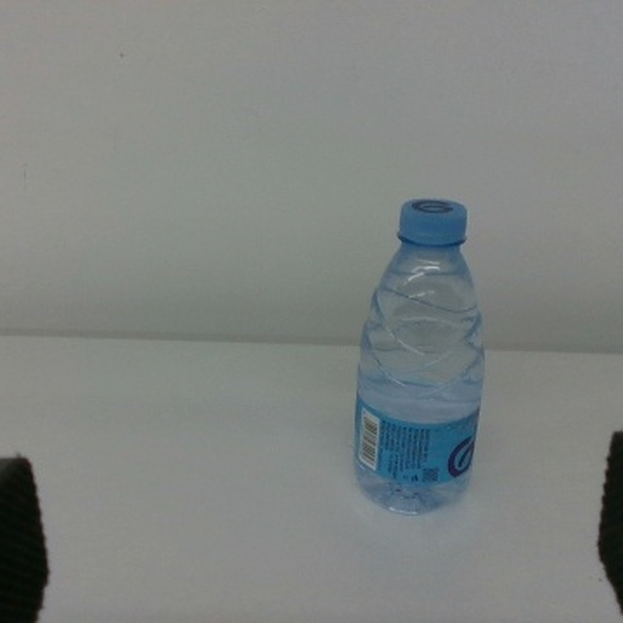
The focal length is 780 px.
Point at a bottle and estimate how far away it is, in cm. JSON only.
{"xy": [421, 369], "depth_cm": 37.0}
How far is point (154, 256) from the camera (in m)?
0.646
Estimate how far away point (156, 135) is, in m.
0.604
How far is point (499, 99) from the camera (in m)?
0.582
